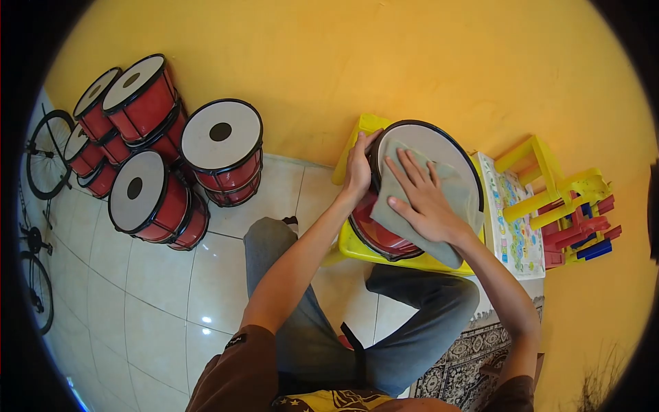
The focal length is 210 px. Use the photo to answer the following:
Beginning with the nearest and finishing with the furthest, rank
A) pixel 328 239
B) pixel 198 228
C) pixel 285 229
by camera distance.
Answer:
1. pixel 328 239
2. pixel 285 229
3. pixel 198 228

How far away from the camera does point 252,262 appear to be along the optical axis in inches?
13.10

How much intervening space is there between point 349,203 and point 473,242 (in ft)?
0.692

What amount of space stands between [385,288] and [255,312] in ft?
1.973

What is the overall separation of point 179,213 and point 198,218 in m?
0.210

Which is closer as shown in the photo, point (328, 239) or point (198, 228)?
point (328, 239)

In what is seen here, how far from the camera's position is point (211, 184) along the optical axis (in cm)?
57.9

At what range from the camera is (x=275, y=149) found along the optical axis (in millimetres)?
876

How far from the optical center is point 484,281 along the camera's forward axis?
0.266 metres

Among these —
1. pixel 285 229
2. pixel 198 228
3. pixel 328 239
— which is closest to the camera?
pixel 328 239

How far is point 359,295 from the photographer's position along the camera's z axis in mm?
843

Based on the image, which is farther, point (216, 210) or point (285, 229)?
point (216, 210)

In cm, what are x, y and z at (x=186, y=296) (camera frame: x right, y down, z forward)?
(-69.2, 38.1, 70.0)

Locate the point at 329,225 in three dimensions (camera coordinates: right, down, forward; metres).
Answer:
(-0.019, 0.022, 0.328)

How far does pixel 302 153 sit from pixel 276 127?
19.3cm

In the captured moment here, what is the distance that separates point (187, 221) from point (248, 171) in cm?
27.8

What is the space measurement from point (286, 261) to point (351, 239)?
20.5 centimetres

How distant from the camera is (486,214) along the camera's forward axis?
1.998ft

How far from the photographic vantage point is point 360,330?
0.773 m

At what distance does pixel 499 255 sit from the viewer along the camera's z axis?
0.551 m

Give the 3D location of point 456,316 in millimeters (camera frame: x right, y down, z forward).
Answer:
(276, 251, 405)

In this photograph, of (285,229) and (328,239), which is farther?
(285,229)

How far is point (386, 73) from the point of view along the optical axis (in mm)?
499
